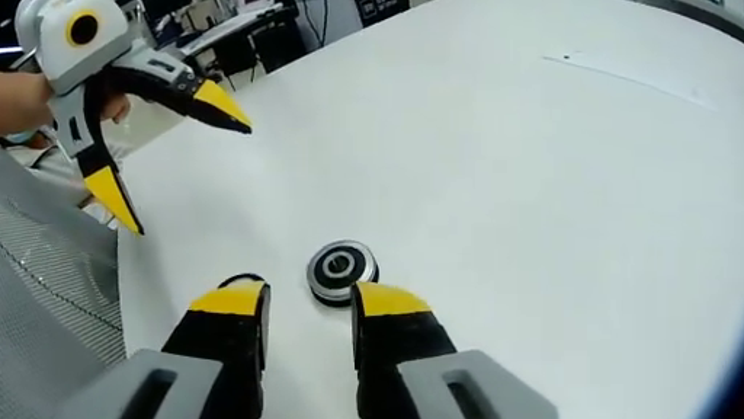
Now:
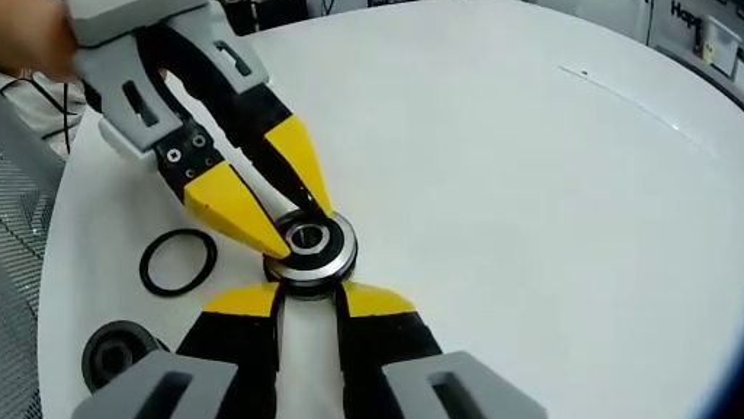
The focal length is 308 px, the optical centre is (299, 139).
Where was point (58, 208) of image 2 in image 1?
[123, 275]
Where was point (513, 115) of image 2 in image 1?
[499, 121]
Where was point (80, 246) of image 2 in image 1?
[152, 303]
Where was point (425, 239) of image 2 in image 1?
[426, 251]
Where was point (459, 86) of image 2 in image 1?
[449, 102]
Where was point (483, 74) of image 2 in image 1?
[470, 84]
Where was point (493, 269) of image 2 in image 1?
[483, 266]
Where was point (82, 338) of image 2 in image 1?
hidden
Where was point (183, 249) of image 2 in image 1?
hidden
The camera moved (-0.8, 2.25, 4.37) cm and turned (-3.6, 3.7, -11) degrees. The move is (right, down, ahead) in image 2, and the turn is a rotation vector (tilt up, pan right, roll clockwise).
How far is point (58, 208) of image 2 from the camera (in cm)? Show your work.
In image 1: (123, 275)
Lens distortion: too large to triangulate
Depth by eye ≈ 19.5 cm
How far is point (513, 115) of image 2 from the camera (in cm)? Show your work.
In image 1: (499, 121)
Lens distortion: too large to triangulate
Depth by eye ≈ 21.8 cm
